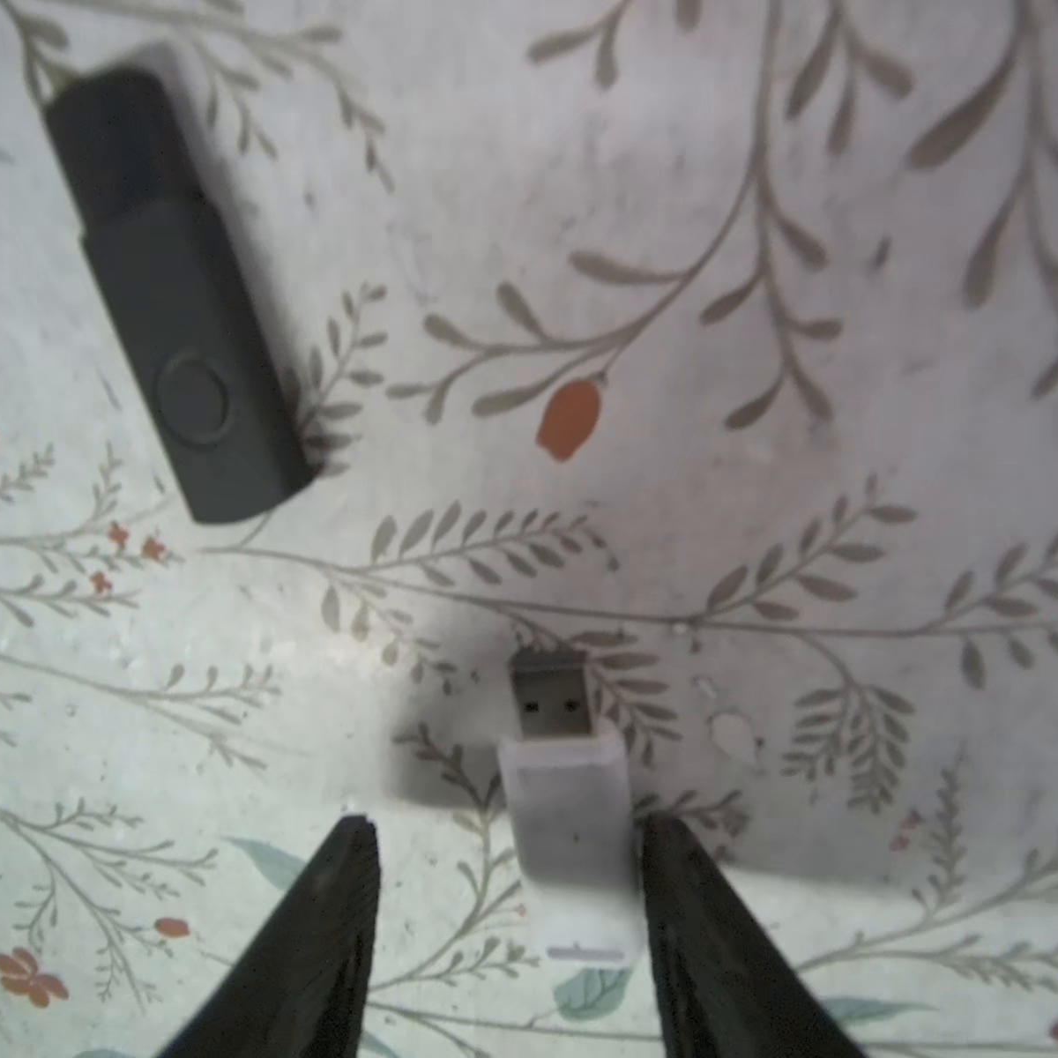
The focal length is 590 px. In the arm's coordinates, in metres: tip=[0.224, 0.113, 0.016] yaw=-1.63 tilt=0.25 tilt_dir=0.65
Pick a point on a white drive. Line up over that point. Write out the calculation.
White drive: pixel (571, 842)
Going straight down, the gripper lands at: (519, 825)
Offset right in the image ≈ 0.009 m
Offset up in the image ≈ -0.002 m
Image right, in the arm's axes = (cos(yaw), sin(yaw)) = (cos(-1.63), sin(-1.63)) = (-0.059, -0.998)
Image up, in the arm's axes = (-sin(yaw), cos(yaw)) = (0.998, -0.059)
Move = offset right × image right + offset up × image up = 0.009 × (-0.059, -0.998) + (-0.002) × (0.998, -0.059) = (-0.003, -0.009) m
Goal = tip + move = (0.224, 0.113) + (-0.003, -0.009) = (0.221, 0.104) m
Distance to move = √((-0.003)² + (-0.009)²) = 0.009 m
Already lined up (within 0.02 m)? 0.009 < 0.02, so yes
